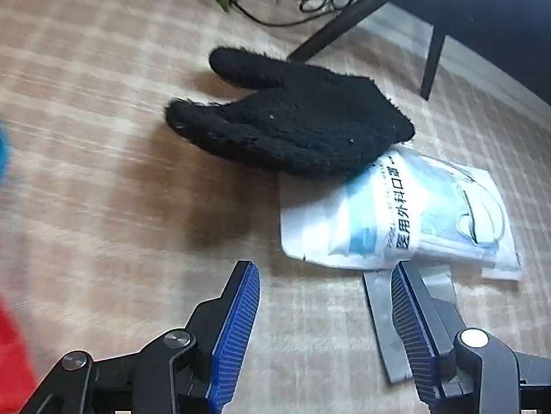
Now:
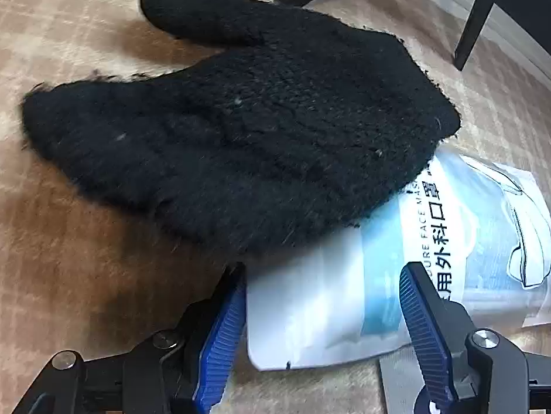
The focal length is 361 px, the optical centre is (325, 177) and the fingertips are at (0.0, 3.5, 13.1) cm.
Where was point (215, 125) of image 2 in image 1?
[260, 128]
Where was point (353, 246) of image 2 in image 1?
[341, 196]
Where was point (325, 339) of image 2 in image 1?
[326, 250]
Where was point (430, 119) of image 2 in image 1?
[388, 125]
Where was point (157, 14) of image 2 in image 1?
[221, 68]
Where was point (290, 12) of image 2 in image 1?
[298, 66]
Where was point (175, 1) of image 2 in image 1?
[231, 60]
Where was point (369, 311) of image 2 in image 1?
[353, 236]
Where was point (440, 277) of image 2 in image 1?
[400, 221]
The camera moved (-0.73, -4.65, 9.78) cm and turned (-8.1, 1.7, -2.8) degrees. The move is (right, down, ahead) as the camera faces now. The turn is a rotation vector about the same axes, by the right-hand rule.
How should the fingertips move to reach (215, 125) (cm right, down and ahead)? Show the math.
Same point in image 1: (260, 128)
Lens distortion: small
With the camera's turn undone = (260, 128) rotated by (8.1, -1.7, 2.8) degrees = (251, 71)
Parallax in y = 71 - 125 = -54 px
Pixels from centre = 71 - 177 = -106 px
Depth = (focal length * move down - pixels from centre * move ahead) / parallax = (361 * (-4.65) - (-106) * 9.78) / (-54) = (-1678.65 - (-1036.68)) / (-54) = -641.97 / (-54) = 11.9 cm
Right of the camera ~ -3.8 cm
Down from the camera ~ -1.8 cm
Offset = (right, down, depth) - fingertips = (-3.8, -1.8, 11.9) - (0.0, 3.5, 13.1) = (-3.8, -5.3, -1.2) cm
Between the fingers? no
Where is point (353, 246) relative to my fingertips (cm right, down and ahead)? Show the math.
Same point in image 1: (341, 196)
Lens distortion: small
With the camera's turn undone = (341, 196) rotated by (8.1, -1.7, 2.8) degrees = (331, 145)
Parallax in y = 145 - 246 = -101 px
Pixels from centre = 145 - 177 = -32 px
Depth = (focal length * move down - pixels from centre * move ahead) / parallax = (361 * (-4.65) - (-32) * 9.78) / (-101) = (-1678.65 - (-312.96)) / (-101) = -1365.69 / (-101) = 13.5 cm
Right of the camera = (x - centre x) * depth / focal length = (353 - 325) * 13.5 / 361 = 1.0 cm
Down from the camera = (y - centre y) * depth / focal length = (246 - 177) * 13.5 / 361 = 2.6 cm
Offset = (right, down, depth) - fingertips = (1.0, 2.6, 13.5) - (0.0, 3.5, 13.1) = (1.0, -0.9, 0.4) cm
Between the fingers? maybe
